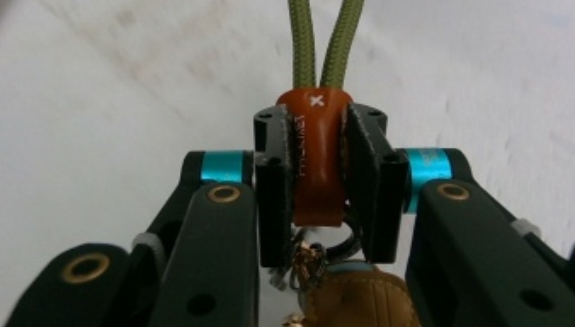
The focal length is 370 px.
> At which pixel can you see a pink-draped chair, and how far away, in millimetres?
The camera can't see the pink-draped chair from here.
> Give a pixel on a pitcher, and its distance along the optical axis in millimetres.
I don't see the pitcher anywhere in the frame.
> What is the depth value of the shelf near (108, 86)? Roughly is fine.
I don't see the shelf anywhere in the frame.
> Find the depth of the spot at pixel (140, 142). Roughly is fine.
Around 156 mm
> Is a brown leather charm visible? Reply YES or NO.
YES
